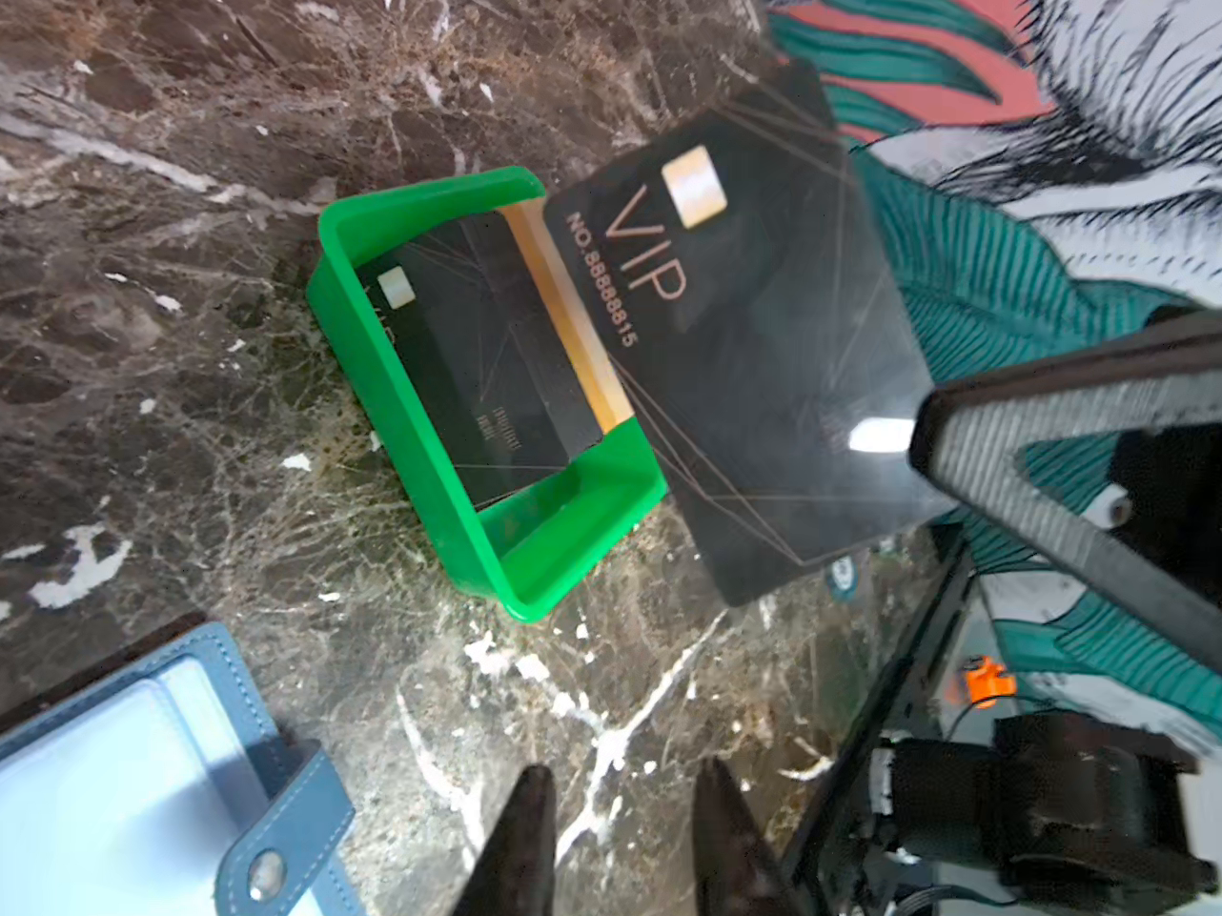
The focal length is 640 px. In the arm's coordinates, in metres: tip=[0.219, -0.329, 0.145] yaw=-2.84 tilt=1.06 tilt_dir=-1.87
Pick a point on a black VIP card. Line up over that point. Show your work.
Black VIP card: at (752, 351)
Going straight down, the gripper lands at: (281, 743)
Gap right in the image ≈ 0.022 m
Gap up in the image ≈ 0.070 m
Image right, in the arm's axes = (cos(yaw), sin(yaw)) = (cos(-2.84), sin(-2.84)) = (-0.955, -0.297)
Image up, in the arm's axes = (-sin(yaw), cos(yaw)) = (0.297, -0.955)
Move = gap right × image right + gap up × image up = 0.022 × (-0.955, -0.297) + 0.070 × (0.297, -0.955) = (0.000, -0.073) m
Target = tip + move = (0.219, -0.329) + (0.000, -0.073) = (0.219, -0.402) m
Length of the move = √(0.000² + (-0.073)²) = 0.073 m
Lined up to begin with (within 0.02 m)? 0.073 ≥ 0.02, so no
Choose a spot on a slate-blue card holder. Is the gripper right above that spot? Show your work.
Slate-blue card holder: at (18, 865)
Going straight down, the gripper lands at: (281, 743)
Gap right in the image ≈ -0.051 m
Gap up in the image ≈ -0.019 m
Image right, in the arm's axes = (cos(yaw), sin(yaw)) = (cos(-2.84), sin(-2.84)) = (-0.955, -0.297)
Image up, in the arm's axes = (-sin(yaw), cos(yaw)) = (0.297, -0.955)
Move = gap right × image right + gap up × image up = -0.051 × (-0.955, -0.297) + (-0.019) × (0.297, -0.955) = (0.043, 0.033) m
Target = tip + move = (0.219, -0.329) + (0.043, 0.033) = (0.262, -0.296) m
Length of the move = √(0.043² + 0.033²) = 0.054 m
Lined up (within 0.02 m)? 0.054 ≥ 0.02, so no
